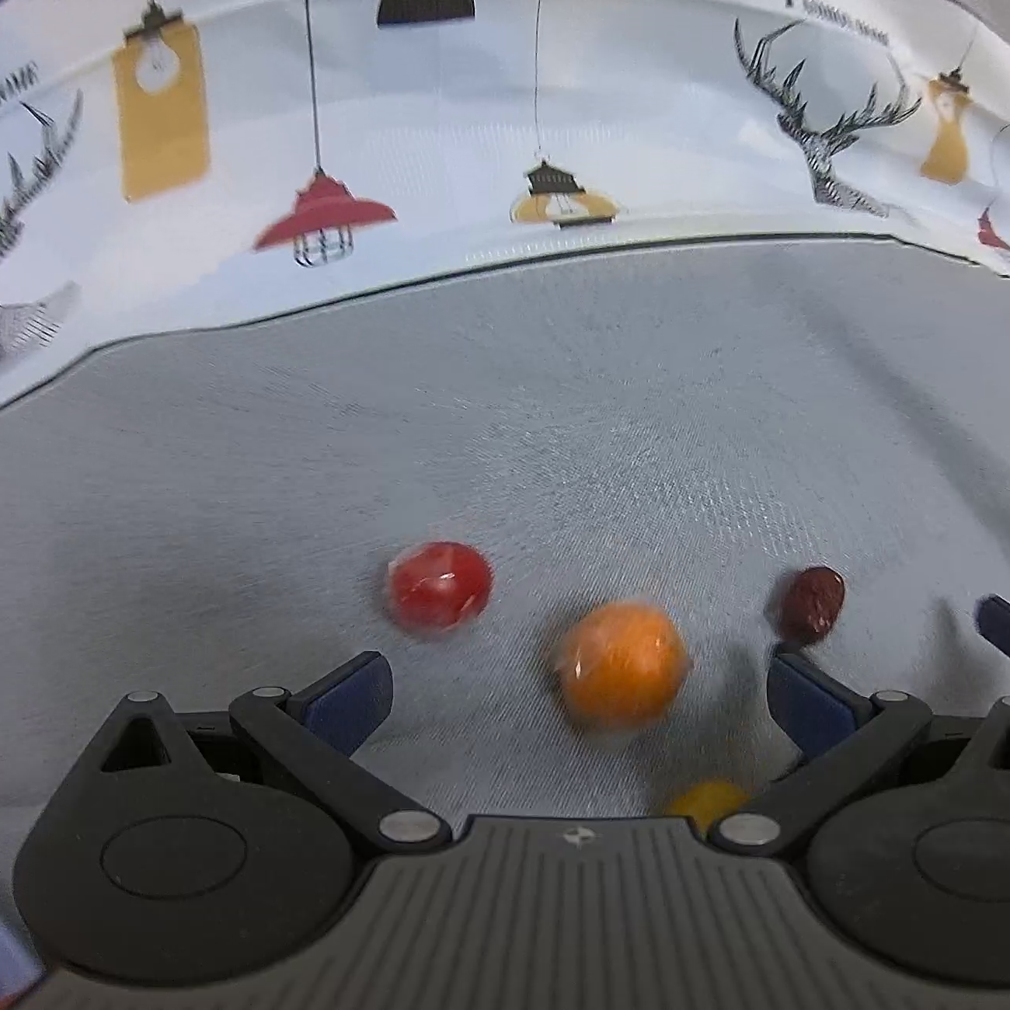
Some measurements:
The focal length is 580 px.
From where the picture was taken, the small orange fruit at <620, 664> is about 6 inches away.
